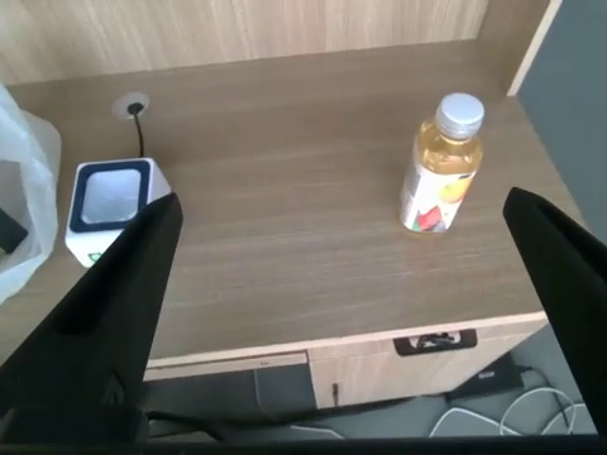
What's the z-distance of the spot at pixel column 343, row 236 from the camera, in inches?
About 19.7in from the camera.
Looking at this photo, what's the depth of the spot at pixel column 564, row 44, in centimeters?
That's 186.4cm.
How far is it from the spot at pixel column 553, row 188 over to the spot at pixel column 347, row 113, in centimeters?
Close to 29.5cm.
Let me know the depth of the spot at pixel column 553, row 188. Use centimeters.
Estimated at 52.6cm.
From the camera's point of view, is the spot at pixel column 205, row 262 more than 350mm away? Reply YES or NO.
YES
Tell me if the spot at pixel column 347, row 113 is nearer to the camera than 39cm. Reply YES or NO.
NO
